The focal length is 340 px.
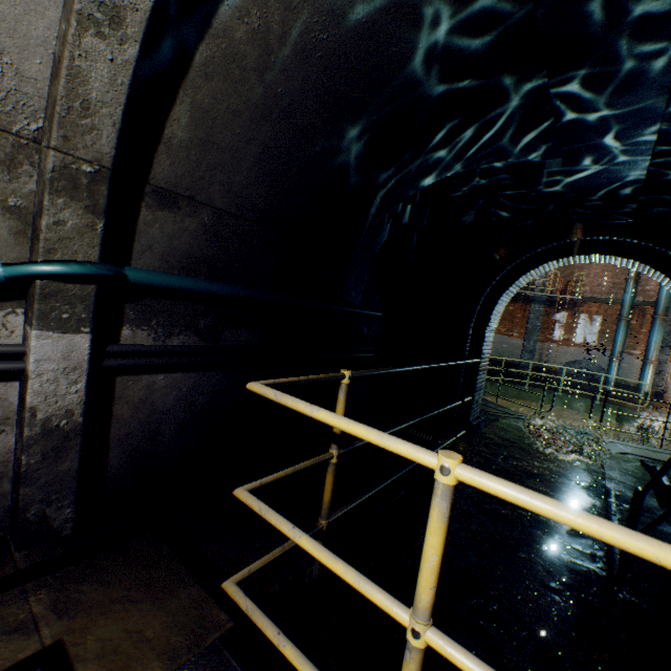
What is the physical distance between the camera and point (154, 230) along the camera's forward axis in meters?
2.31

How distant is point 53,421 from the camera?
1.92 metres

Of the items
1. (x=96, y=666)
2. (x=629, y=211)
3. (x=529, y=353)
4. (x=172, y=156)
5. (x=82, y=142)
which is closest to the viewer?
(x=96, y=666)

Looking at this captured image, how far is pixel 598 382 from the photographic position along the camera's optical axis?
17547mm

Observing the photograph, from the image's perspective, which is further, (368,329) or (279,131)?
(368,329)

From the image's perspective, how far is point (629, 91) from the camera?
2795 mm

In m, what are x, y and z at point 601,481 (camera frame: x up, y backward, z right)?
(-2.87, -6.57, 5.21)

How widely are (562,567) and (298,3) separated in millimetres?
5829

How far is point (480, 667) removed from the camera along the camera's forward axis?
0.89m

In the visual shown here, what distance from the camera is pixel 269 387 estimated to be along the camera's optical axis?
5.10ft

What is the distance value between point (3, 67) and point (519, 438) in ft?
32.2

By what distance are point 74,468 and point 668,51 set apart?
4862 millimetres

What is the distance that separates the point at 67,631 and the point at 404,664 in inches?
61.0

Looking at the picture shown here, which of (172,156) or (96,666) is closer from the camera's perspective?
(96,666)

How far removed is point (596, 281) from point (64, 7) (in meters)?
22.3

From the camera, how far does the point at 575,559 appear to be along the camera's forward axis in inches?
161

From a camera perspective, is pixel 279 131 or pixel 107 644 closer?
pixel 107 644

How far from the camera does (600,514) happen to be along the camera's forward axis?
209 inches

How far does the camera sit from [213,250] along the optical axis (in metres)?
2.67

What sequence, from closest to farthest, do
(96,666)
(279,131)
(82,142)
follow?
(96,666) < (82,142) < (279,131)

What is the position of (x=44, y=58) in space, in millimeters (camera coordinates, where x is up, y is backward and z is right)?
(1344, -1626, -1410)

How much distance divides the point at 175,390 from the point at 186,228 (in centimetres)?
127

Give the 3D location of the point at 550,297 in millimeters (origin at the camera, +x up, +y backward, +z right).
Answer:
(2135, -18719, 12021)
